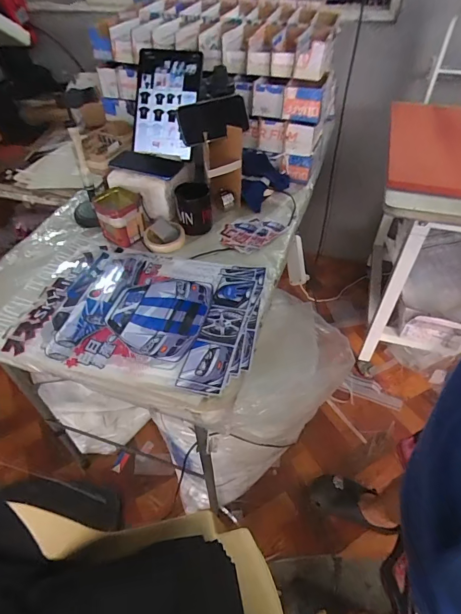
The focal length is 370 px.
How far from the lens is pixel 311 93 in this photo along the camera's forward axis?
867mm

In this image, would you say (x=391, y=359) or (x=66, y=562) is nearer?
(x=66, y=562)

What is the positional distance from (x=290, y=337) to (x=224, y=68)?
2.379 feet

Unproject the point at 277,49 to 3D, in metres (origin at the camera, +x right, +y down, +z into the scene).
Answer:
(0.112, -0.611, 0.864)

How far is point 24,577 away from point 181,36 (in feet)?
3.904

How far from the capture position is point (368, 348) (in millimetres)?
1342

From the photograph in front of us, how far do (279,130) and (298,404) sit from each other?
27.31 inches

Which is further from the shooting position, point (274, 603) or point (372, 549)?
point (372, 549)

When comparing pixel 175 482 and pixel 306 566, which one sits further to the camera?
pixel 175 482

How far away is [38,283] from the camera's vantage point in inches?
30.31

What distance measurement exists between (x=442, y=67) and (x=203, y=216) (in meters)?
0.879

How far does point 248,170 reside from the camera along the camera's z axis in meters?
0.963

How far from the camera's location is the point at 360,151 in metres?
1.552

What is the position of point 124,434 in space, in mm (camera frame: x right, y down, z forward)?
(-378, 455, 1300)

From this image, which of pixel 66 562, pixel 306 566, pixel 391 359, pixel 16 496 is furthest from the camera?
pixel 391 359

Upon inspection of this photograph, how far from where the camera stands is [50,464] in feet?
4.123

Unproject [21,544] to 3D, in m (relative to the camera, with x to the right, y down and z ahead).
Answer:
(-0.317, 0.362, 0.555)

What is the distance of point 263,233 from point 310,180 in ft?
0.944

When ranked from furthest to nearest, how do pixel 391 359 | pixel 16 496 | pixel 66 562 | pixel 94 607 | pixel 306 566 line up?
pixel 391 359 → pixel 16 496 → pixel 306 566 → pixel 66 562 → pixel 94 607

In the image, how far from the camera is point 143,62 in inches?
35.97

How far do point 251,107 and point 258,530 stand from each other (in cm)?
120.1

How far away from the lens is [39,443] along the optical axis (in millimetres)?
1293

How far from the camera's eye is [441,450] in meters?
0.391
